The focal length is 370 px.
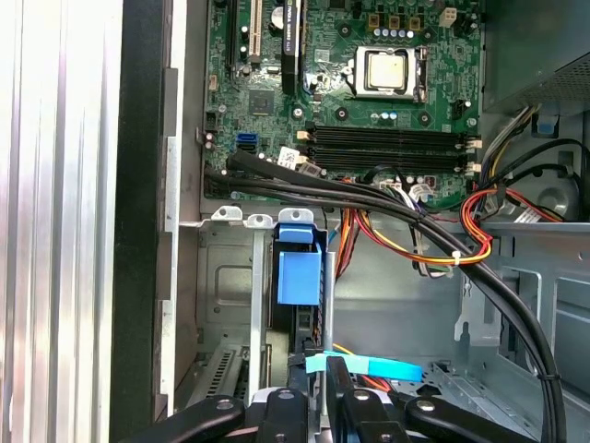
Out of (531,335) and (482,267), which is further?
(482,267)

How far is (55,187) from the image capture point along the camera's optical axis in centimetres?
32.9

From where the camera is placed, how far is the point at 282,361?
0.615 ft

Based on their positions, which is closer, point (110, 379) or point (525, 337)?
point (110, 379)

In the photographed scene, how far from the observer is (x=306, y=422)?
0.098 meters

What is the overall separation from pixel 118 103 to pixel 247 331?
23.1 centimetres

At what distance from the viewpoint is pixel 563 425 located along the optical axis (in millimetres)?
203

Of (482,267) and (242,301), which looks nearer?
(482,267)

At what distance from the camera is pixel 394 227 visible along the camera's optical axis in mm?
342

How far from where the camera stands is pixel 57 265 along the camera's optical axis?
329 millimetres

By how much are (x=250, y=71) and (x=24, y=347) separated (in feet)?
1.053

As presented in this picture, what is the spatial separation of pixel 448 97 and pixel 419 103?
2.7cm

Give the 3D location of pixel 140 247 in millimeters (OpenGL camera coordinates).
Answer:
(-69, -10, -161)

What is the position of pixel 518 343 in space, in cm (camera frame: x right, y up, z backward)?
(20.4, -10.8, -32.9)

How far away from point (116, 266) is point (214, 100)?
0.663 ft

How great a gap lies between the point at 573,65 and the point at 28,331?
48.0cm

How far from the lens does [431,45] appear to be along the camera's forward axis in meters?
0.326

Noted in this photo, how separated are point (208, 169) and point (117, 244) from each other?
0.481 feet

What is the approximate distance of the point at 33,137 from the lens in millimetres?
328

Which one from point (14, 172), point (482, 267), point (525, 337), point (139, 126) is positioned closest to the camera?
point (139, 126)

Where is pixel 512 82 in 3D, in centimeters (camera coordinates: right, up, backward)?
(17.9, 11.8, -29.7)

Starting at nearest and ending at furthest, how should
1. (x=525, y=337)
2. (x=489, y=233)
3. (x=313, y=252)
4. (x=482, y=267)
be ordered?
(x=313, y=252) < (x=525, y=337) < (x=482, y=267) < (x=489, y=233)

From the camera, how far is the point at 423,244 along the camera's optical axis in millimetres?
277
